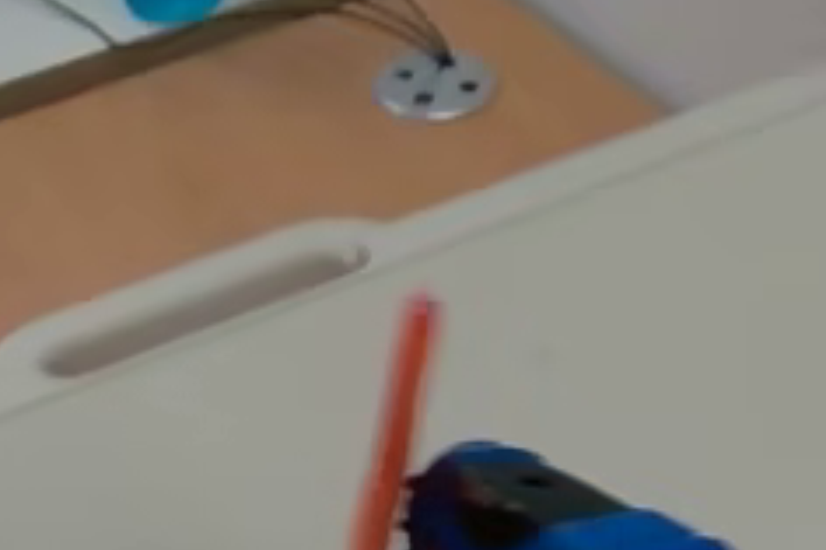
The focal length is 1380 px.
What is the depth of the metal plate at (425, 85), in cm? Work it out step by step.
Real size ≈ 7.2 cm
Opposite edges: (376, 87), (495, 87)
Apparent size = 495 − 376 = 119 px
Depth = focal length × real size ÷ apparent size = 1380 × 7.2 ÷ 119 = 83.5 cm
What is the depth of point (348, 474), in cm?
34.6
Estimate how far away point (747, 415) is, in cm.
34.6
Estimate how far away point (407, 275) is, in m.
0.393
